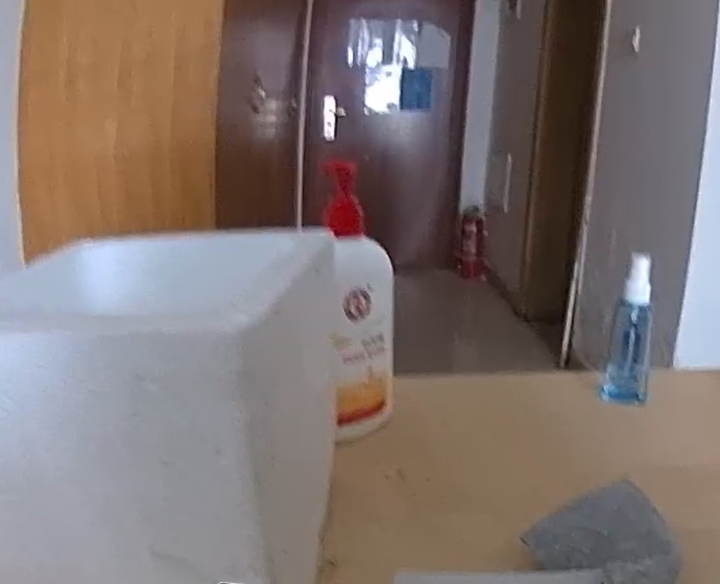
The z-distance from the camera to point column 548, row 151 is two hundred ninety-eight centimetres.
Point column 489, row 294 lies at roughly three hundred seventy-two centimetres from the camera.
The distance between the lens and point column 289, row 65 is three hundred twenty centimetres.
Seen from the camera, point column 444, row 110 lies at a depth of four hundred two centimetres.
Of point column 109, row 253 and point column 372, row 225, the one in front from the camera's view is point column 109, row 253.
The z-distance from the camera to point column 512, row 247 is three hundred forty-four centimetres.
